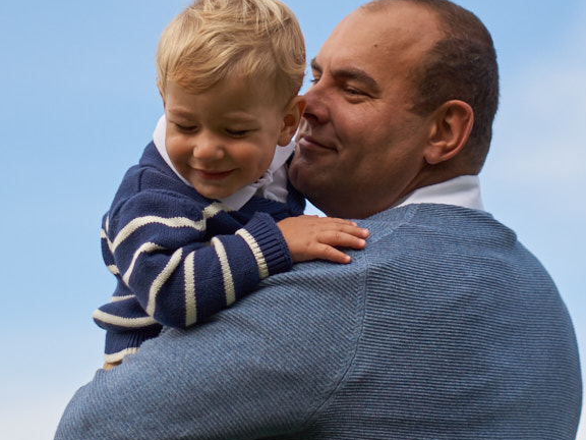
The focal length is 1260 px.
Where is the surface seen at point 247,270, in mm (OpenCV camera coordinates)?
(-96, 107, 2682)

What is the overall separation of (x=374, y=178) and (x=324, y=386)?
804mm

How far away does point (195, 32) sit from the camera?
289cm

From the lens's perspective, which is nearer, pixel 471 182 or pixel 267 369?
pixel 267 369

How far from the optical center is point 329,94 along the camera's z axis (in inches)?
128

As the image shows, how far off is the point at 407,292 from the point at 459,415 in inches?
11.6

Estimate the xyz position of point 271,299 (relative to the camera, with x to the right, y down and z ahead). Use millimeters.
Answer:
(-46, 168, 2653)

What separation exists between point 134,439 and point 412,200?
3.04 ft

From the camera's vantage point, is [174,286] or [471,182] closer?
[174,286]

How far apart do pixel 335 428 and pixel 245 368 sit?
0.78 ft

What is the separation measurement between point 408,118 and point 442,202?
0.90 feet

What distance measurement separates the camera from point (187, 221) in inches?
113

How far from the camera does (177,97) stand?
292 centimetres

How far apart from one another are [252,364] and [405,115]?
93 cm

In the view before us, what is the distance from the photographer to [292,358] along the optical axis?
257 centimetres

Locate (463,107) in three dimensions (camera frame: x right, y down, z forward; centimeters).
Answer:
(44, -29, 323)

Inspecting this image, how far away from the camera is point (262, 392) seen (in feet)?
8.41

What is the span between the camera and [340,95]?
325 centimetres

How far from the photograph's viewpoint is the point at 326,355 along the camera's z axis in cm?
259

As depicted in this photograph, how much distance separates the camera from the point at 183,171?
9.78 feet
